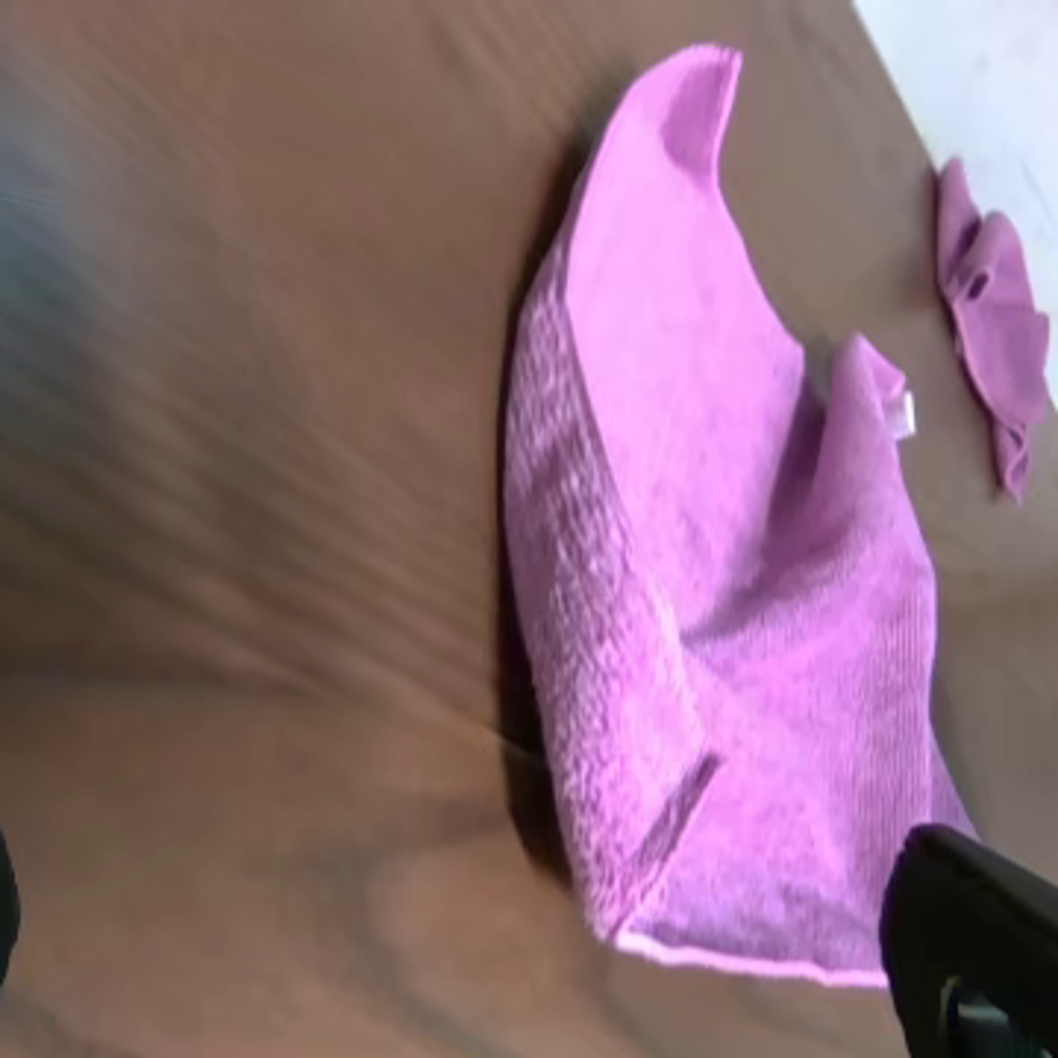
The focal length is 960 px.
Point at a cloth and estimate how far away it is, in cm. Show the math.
Position in the image: (1003, 327)
Endpoints: (949, 164), (1033, 430)
Size in the image = √((1033 - 949)² + (430 - 164)²) = 279 px
Actual size ≈ 21.3 cm
Depth = focal length × actual size / size in the image = 960 × 21.3 / 279 = 73.3 cm
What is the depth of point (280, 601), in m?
0.201
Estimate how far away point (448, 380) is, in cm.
25.1
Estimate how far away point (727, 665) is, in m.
0.309
